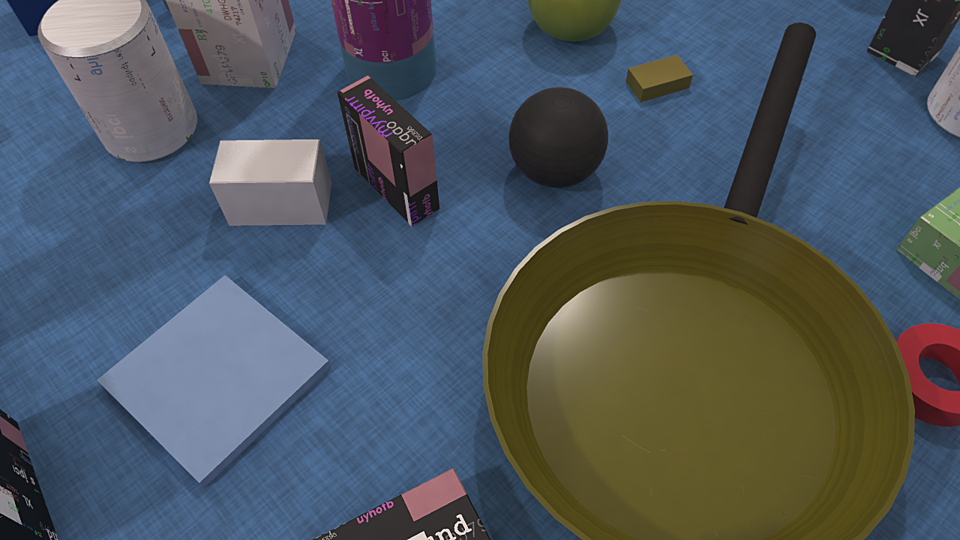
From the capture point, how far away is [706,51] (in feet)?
2.132

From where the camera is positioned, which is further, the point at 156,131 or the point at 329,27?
the point at 329,27

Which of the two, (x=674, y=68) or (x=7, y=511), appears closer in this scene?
(x=7, y=511)

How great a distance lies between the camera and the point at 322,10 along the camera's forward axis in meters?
0.691

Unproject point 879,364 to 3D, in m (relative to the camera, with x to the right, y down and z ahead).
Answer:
(0.232, 0.055, 0.443)

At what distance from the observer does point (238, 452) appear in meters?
0.455

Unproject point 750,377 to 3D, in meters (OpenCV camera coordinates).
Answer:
(0.168, 0.067, 0.474)

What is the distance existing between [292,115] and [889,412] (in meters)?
0.472

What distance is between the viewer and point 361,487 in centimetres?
44.4

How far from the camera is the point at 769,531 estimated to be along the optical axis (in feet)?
1.383

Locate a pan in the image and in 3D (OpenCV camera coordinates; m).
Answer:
(700, 368), at (0.138, 0.062, 0.478)

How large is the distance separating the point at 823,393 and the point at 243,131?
462 millimetres

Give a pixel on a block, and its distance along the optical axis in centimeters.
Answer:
(658, 78), 61.2 centimeters

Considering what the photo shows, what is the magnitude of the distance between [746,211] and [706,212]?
0.025 metres

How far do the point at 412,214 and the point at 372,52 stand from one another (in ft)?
0.454

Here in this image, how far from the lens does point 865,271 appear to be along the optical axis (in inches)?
20.52

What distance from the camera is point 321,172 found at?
1.766 feet

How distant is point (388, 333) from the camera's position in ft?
1.644
